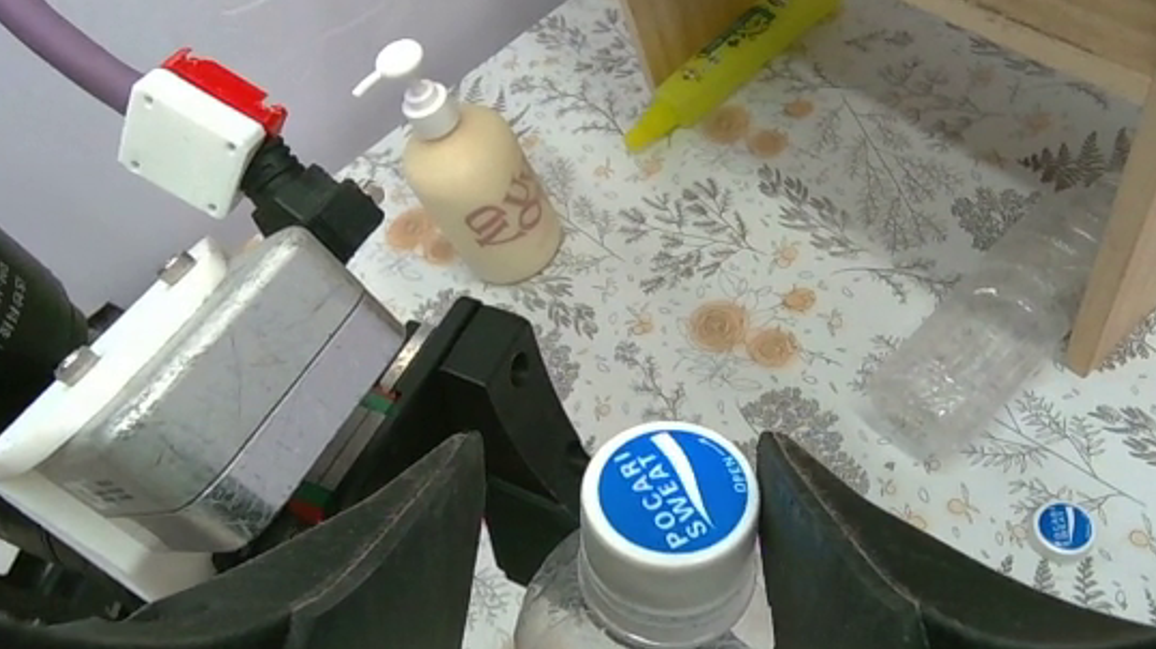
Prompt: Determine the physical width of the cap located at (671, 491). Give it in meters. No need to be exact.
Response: Approx. 0.03 meters

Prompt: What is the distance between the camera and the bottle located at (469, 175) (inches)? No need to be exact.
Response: Approx. 21 inches

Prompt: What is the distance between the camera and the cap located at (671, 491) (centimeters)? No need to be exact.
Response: Approx. 14 centimeters

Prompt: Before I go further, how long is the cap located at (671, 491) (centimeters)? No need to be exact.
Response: Approx. 4 centimeters

